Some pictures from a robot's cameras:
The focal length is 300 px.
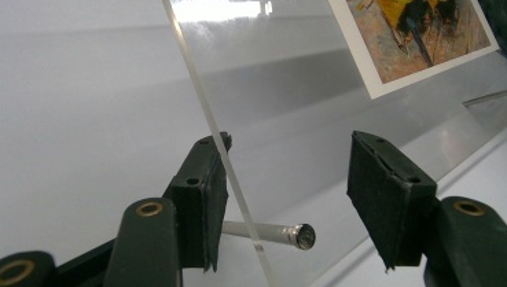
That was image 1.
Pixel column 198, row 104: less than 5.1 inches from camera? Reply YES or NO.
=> NO
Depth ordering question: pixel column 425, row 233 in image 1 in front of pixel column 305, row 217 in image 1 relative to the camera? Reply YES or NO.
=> YES
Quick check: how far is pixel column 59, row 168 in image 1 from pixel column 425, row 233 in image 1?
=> Somewhere around 6.1 inches.
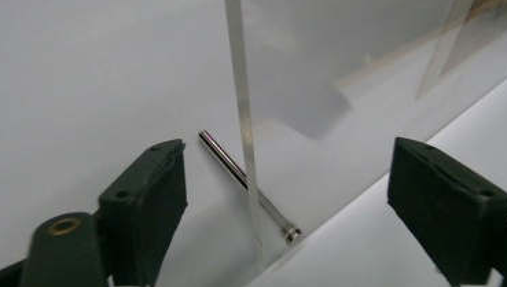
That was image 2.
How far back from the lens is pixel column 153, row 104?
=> 6.2 inches.
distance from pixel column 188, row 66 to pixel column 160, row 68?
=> ~0.6 inches
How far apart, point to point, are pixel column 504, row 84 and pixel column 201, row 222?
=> Approximately 8.3 inches.
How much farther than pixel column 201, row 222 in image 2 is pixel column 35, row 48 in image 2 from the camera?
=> My estimate is 1.6 inches.
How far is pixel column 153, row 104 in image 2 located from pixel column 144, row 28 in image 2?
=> It comes to 2.4 inches.
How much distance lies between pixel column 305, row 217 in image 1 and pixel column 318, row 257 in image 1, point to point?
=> 1.1 inches or so.
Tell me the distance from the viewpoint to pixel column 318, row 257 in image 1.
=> Somewhere near 5.6 inches.
